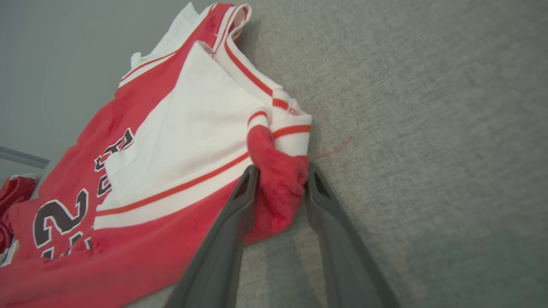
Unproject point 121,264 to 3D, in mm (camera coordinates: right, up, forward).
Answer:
(-94, -68, 125)

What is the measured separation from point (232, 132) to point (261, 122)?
24 millimetres

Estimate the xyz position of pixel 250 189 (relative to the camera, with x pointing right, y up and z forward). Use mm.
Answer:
(-10, -16, 89)

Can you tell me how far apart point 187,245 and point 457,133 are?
13.4 centimetres

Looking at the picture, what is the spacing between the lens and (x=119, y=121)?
232 mm

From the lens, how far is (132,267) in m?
0.12

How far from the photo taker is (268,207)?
0.327ft

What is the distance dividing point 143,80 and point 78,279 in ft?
0.63

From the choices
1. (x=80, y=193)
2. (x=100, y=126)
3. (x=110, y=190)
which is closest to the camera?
(x=110, y=190)

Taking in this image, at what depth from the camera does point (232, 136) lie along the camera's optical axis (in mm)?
123

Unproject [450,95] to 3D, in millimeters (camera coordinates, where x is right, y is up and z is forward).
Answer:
(71, 23, 82)

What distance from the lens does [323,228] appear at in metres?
0.07

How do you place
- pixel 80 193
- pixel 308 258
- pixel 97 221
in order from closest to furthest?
1. pixel 308 258
2. pixel 97 221
3. pixel 80 193

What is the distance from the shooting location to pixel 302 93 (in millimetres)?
117

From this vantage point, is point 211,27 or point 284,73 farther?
point 211,27

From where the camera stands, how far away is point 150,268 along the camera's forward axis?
11.9 centimetres

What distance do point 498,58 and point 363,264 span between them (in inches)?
3.74

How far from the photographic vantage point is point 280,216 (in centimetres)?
9.7

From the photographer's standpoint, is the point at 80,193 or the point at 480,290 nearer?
the point at 480,290

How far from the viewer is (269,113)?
118mm

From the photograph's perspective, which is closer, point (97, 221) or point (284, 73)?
point (284, 73)

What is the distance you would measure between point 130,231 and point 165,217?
3.4cm

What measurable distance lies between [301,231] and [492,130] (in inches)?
3.20
